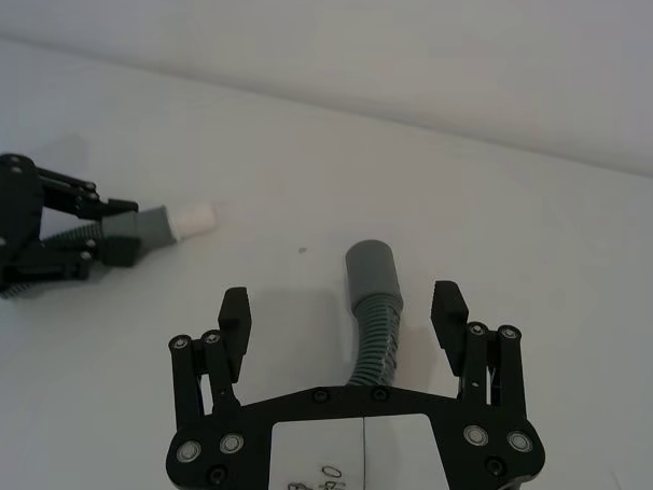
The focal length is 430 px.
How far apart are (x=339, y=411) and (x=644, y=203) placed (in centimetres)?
28.1

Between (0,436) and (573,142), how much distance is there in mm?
388

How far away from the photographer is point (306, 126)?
341 mm

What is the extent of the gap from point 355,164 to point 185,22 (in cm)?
22.4

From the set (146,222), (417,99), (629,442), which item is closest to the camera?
(629,442)

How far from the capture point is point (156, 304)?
0.786 feet

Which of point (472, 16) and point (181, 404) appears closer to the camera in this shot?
point (181, 404)

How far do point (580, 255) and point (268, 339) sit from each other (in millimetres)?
193

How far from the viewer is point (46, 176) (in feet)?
0.817

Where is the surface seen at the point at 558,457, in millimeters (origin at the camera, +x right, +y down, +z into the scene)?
(104, 95, 187)

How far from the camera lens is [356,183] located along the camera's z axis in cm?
29.9

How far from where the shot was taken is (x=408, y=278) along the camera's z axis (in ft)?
0.813

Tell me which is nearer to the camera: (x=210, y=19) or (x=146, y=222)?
(x=146, y=222)

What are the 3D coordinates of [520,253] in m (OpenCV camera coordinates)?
(0.119, 0.005, 0.258)

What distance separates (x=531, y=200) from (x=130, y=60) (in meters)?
0.424

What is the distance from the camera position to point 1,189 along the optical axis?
215 mm

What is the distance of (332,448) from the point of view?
10.1 cm

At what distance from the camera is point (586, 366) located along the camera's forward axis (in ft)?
0.696

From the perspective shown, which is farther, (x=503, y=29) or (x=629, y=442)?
(x=503, y=29)

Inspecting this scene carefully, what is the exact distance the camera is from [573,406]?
0.658ft

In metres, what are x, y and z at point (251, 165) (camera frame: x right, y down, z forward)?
(-0.055, -0.059, 0.313)

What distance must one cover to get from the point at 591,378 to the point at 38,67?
54.6 centimetres

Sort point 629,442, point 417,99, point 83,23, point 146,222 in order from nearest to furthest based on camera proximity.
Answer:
point 629,442 → point 146,222 → point 417,99 → point 83,23
